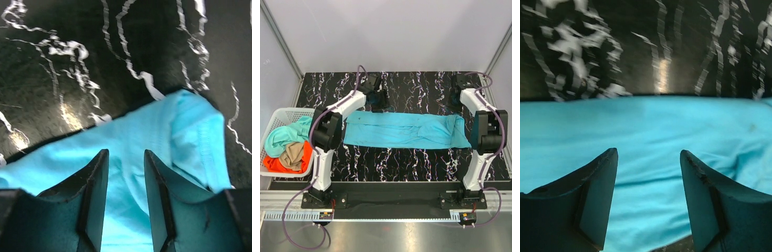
Query: My fingers vs the smooth cyan t-shirt at (639, 123): how far apart, left to right, in millimetres? Answer in a sentence.
Result: The side-to-side move that centers the gripper on the smooth cyan t-shirt at (639, 123) is 10mm to the left.
Query: Along the approach direction, how far is the smooth cyan t-shirt at (639, 123) past the fingertips, in millimetres? Answer in a sentence.
Result: The approach depth from the fingertips to the smooth cyan t-shirt at (639, 123) is about 53mm.
